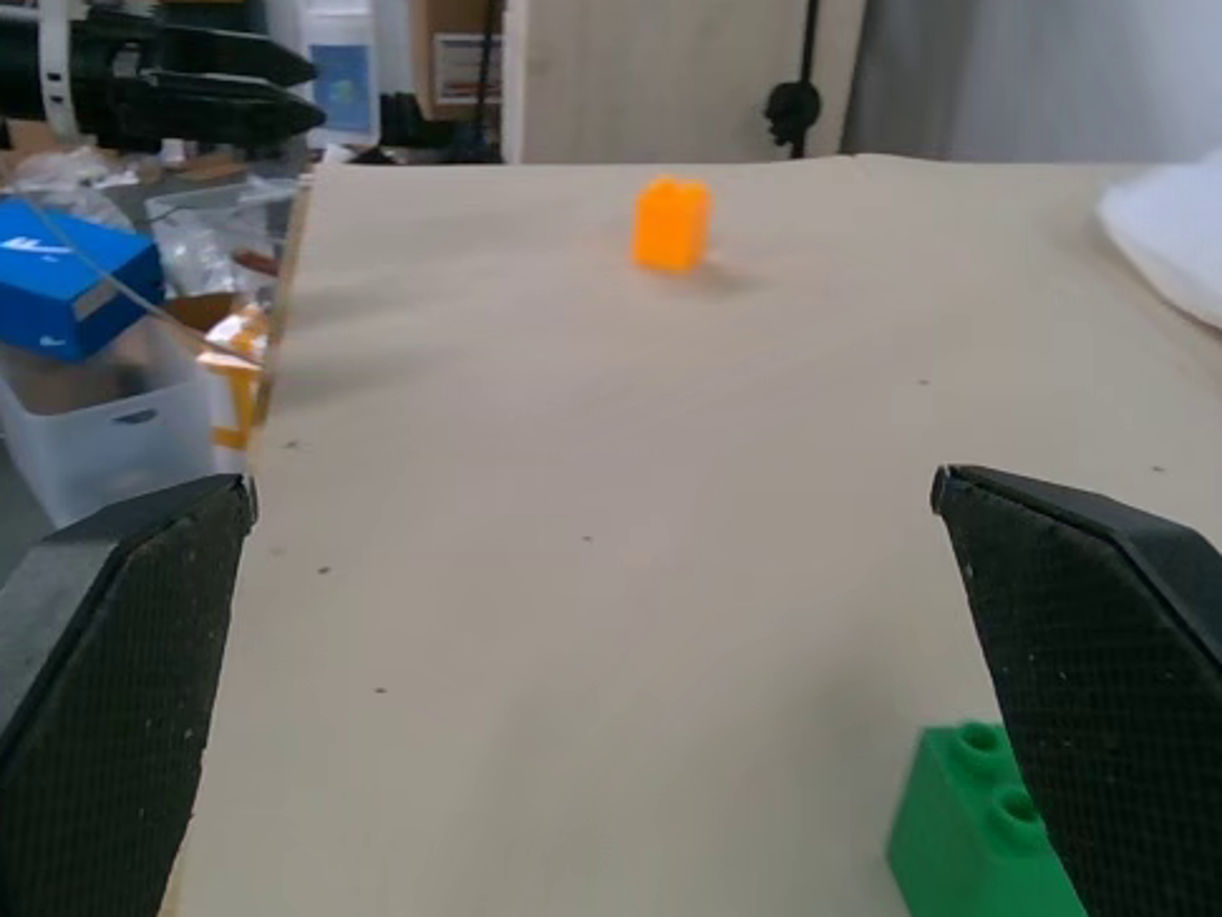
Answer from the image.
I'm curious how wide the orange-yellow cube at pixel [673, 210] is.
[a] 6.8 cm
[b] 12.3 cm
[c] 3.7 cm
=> [c]
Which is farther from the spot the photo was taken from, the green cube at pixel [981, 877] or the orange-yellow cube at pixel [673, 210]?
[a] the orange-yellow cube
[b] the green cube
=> [a]
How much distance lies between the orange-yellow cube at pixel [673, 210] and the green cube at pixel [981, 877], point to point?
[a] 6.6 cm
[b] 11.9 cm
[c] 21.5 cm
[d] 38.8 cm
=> [d]
